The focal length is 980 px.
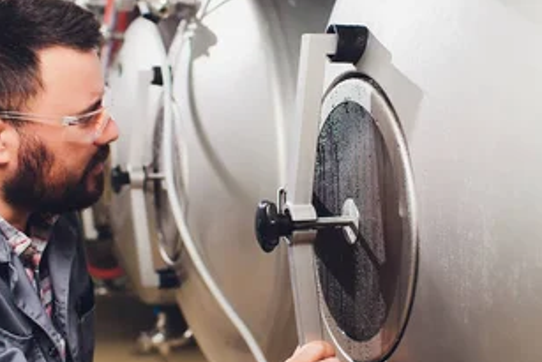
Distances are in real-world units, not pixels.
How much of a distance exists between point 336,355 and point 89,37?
490 millimetres

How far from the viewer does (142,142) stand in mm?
2121

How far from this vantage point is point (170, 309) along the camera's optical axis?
10.8 ft

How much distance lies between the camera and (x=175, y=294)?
240 cm

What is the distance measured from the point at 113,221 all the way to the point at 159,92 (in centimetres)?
72

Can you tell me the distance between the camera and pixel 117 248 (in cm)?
286

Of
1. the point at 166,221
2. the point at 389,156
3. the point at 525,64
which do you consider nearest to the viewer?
the point at 525,64

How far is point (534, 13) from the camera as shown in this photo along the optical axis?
2.81 ft

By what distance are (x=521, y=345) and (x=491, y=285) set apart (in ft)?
0.20

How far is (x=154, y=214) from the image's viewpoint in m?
2.26

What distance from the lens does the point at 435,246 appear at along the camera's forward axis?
0.96 m

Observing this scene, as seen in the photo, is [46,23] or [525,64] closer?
[525,64]

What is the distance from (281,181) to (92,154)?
426 millimetres

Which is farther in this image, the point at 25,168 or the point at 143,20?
the point at 143,20

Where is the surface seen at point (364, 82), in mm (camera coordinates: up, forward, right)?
(113, 1114, 107)

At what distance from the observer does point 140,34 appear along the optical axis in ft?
7.90

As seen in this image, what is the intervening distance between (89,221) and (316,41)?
2.15 metres

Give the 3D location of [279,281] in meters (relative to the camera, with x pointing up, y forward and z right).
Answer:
(-0.17, 1.65, 0.02)

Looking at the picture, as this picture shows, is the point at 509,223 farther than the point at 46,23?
No

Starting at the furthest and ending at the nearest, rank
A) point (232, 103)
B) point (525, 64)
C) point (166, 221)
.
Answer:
point (166, 221), point (232, 103), point (525, 64)

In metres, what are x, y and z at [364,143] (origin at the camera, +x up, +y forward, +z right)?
(0.04, 1.11, 0.11)

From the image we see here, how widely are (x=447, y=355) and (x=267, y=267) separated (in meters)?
0.74

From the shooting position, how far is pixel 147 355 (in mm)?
3069
